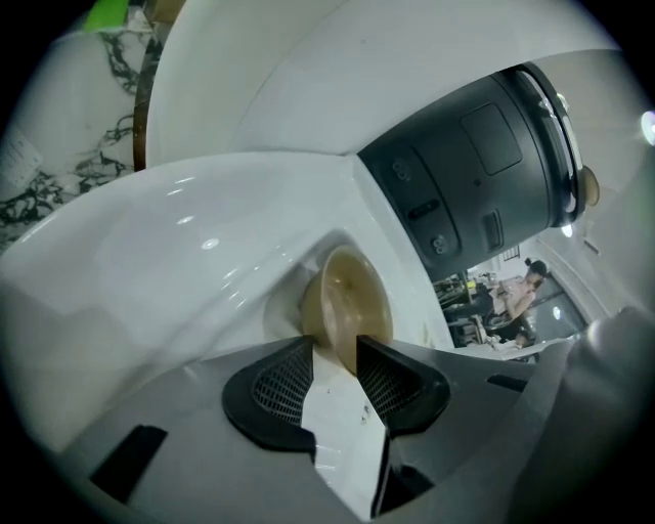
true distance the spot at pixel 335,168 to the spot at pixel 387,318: 17.0 centimetres
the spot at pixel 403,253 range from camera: 23.4 centimetres
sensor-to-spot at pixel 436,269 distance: 42.7 centimetres
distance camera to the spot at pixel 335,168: 16.4 centimetres
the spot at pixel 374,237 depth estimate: 19.4 centimetres
